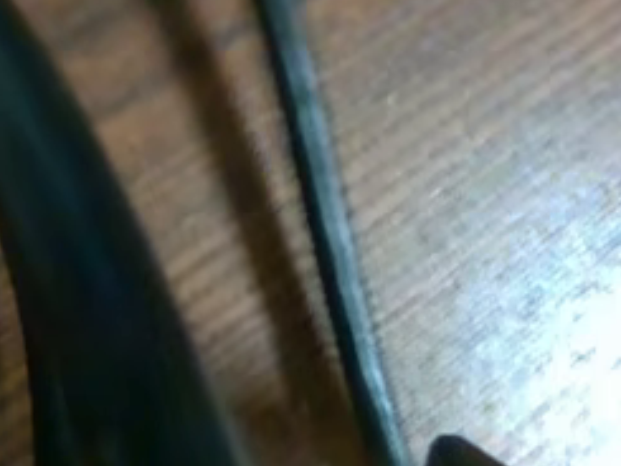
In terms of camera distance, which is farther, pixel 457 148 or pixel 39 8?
pixel 457 148

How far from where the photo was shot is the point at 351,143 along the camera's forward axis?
11.6 centimetres

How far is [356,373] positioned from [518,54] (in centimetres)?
5.1

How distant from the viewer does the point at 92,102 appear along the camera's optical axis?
0.338ft

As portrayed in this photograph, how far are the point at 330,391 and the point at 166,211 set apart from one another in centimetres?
3.3

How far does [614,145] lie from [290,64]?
51 millimetres

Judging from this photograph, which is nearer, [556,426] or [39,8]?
[39,8]

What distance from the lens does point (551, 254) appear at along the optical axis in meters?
0.126

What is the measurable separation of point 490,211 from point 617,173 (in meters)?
0.021

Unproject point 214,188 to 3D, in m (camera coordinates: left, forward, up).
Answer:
(0.013, 0.109, 0.006)

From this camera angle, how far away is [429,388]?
12.0 centimetres

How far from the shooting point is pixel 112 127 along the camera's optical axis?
104 mm

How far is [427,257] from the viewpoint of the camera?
0.120 metres

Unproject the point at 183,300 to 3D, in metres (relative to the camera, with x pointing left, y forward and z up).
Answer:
(0.017, 0.108, -0.009)

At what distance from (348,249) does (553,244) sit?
3.1 cm

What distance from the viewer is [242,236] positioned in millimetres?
110

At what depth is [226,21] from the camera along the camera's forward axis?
0.109 meters

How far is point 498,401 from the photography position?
0.124 meters

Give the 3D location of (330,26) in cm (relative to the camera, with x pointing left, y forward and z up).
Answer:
(-0.2, 11.4, 2.8)

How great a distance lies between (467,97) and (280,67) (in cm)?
2.8
